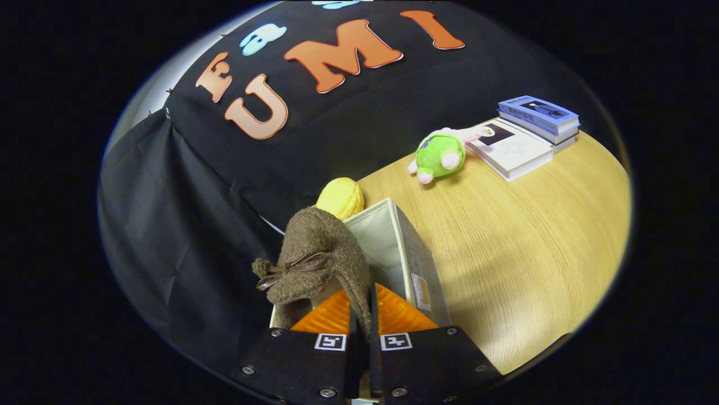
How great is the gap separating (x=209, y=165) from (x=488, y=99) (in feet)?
4.413

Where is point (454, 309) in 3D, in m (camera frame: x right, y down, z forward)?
(0.141, 0.179, 0.224)

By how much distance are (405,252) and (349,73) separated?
0.656 metres

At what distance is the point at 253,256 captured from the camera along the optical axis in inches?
29.30

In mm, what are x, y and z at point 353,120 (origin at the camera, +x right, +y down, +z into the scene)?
(-42, -369, 593)

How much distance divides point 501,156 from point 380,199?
36.0 centimetres

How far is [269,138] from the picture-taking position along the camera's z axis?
2.091 ft

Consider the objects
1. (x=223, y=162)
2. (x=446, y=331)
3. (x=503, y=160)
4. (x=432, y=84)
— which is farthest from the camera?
(x=223, y=162)

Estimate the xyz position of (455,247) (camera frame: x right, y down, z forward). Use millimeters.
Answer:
(168, 81, 306)

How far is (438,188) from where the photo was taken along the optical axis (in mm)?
429

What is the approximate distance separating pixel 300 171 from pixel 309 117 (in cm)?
27.5

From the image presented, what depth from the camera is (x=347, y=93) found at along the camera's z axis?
0.516 metres

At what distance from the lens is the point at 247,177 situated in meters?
0.764

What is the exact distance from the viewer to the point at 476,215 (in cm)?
32.1

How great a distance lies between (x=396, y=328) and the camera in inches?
3.14

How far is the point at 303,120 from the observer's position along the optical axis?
59.2 cm

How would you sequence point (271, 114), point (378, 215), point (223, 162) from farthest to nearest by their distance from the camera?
point (223, 162) → point (271, 114) → point (378, 215)

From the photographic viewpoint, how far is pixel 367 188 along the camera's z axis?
0.613 meters

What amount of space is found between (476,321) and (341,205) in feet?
1.385

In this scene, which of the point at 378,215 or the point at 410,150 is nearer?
the point at 378,215

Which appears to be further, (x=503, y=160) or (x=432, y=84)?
(x=432, y=84)

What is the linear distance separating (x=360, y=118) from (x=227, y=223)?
2.580 ft

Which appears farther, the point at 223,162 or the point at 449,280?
the point at 223,162
